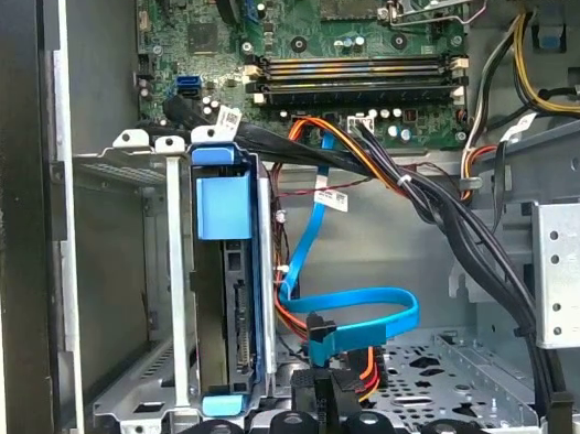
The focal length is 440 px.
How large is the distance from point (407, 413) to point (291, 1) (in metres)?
0.289

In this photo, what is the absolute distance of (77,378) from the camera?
17.4cm

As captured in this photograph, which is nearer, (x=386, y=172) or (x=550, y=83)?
(x=386, y=172)

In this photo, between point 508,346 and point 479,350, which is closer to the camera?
point 508,346

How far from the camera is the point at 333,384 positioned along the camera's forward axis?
14.6 cm

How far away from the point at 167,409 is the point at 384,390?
0.407ft

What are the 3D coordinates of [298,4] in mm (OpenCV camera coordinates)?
(6, -159, 328)

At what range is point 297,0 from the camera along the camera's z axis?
32.8 cm

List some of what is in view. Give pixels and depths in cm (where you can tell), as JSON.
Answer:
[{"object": "disk", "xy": [239, 316], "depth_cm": 19.1}, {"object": "green motherboard", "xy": [309, 18], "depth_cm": 32.7}, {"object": "flat blue data cable", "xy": [362, 335]}, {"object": "silver sheet-metal drive cage", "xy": [121, 282], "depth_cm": 28.2}]

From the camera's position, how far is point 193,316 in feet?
0.629

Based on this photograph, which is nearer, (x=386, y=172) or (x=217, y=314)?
(x=217, y=314)

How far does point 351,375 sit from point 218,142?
10.6 centimetres

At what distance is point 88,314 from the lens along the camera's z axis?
0.226 m

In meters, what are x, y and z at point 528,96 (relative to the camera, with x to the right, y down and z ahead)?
(0.164, -0.083, 0.297)

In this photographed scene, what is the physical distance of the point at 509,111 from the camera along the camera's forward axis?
33.6 cm

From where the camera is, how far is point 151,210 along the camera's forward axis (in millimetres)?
341

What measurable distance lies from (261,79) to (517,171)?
0.602 feet

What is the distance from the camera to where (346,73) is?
317 millimetres
